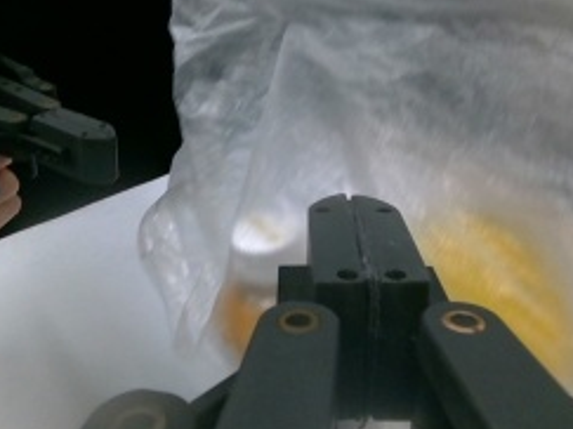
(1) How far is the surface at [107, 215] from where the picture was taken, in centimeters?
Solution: 57.3 cm.
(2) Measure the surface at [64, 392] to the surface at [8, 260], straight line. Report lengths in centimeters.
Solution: 21.4 cm.
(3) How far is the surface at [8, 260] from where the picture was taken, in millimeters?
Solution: 526 mm.
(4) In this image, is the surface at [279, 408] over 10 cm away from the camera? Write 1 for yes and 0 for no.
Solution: 0
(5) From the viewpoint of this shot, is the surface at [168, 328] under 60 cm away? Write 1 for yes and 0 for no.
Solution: 1
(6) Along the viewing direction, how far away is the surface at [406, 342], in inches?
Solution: 3.1 in.
